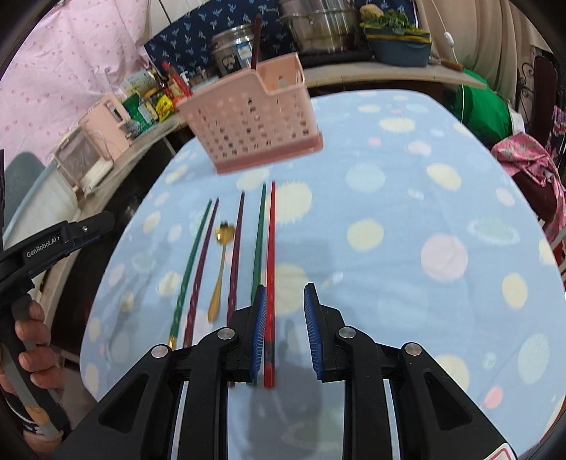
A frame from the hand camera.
the gold spoon located at column 221, row 265 depth from viewpoint ... 23.0 centimeters
distance to the point at column 139, row 107 minus distance to the point at column 329, row 110 ... 24.8 centimeters
dist the point at column 353, row 153 to the point at column 139, row 107 ... 88.5 centimeters
the pink slotted utensil basket located at column 253, row 120 depth from viewpoint ... 26.7 centimeters
the point at column 203, row 301 distance from lens ... 20.9 centimeters
the point at column 353, row 153 distance to camera ... 27.3 centimeters
dist the pink slotted utensil basket located at column 253, row 120 to the gold spoon located at column 221, row 265 ... 19.5 centimeters
more distant: the point at column 402, row 197 or the point at column 191, row 405 ... the point at column 402, row 197
